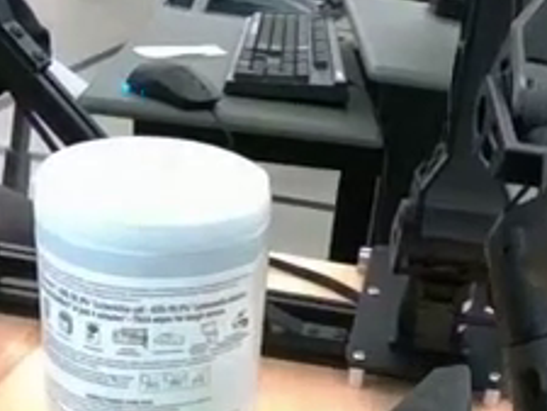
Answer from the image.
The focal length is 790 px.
What is the direct line distance between the point at <93, 205> and the point at <263, 220>? Measure in cm.
~7.4 cm

Determine whether the point at <93, 205> or the point at <373, 69> is closer to the camera.
The point at <93, 205> is closer to the camera.

Roughly how far is the point at <361, 186> from the point at <224, 91> in the actual scene? Measure in cm.
I get 20.9 cm.

